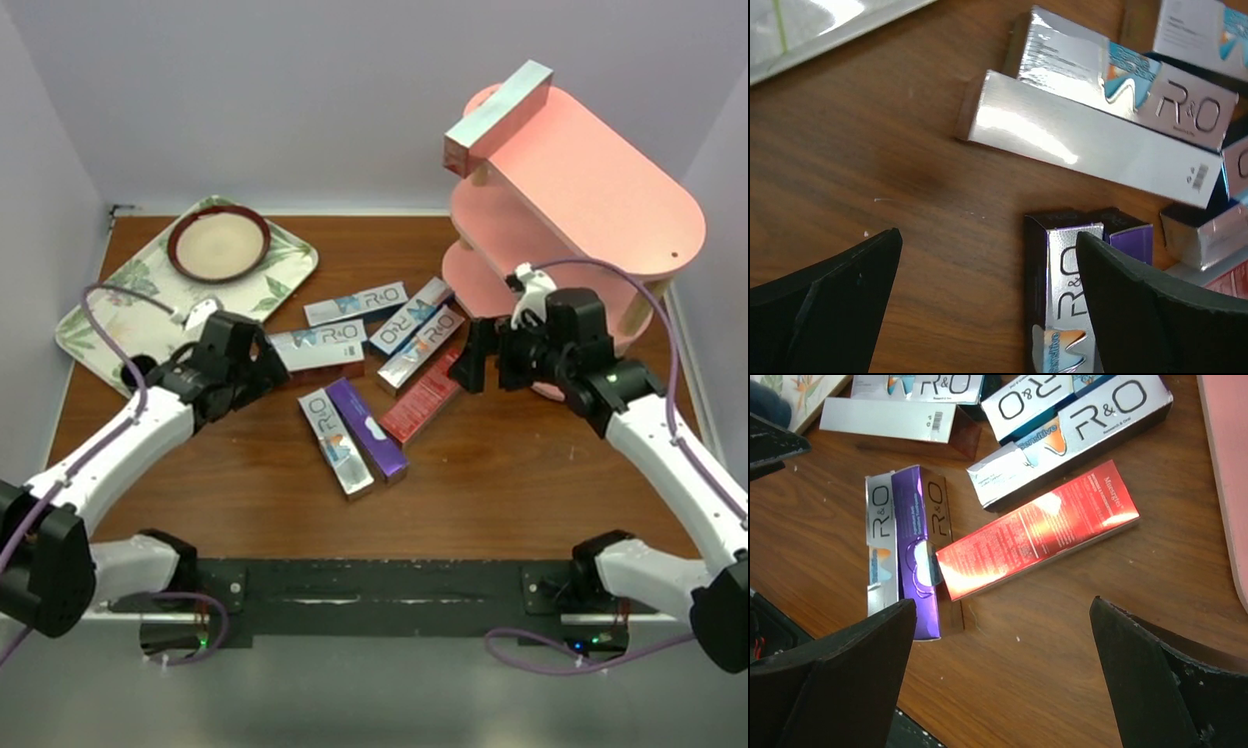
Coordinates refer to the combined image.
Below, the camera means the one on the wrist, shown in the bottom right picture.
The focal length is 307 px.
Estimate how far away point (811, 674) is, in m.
0.069
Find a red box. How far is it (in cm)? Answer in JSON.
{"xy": [1038, 538], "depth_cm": 28.2}
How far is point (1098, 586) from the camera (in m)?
0.300
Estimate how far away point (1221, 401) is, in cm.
23.9
